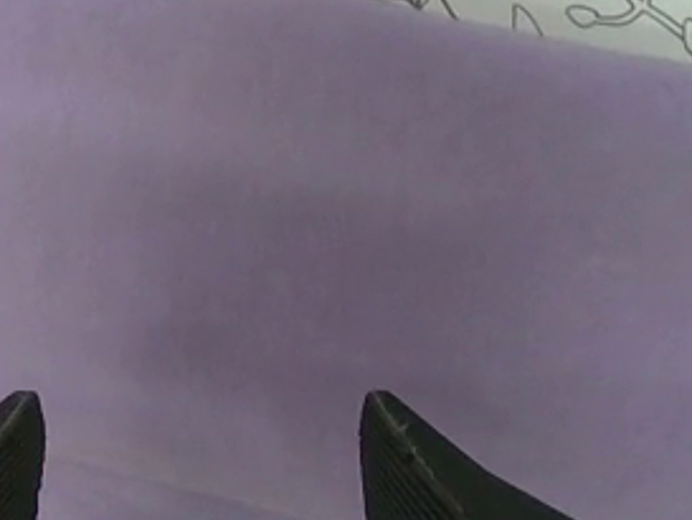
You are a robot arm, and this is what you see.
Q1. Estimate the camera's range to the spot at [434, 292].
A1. Approximately 185 mm.

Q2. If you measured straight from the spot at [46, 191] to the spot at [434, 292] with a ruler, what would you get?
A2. Approximately 76 mm.

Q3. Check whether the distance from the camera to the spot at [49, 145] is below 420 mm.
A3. Yes.

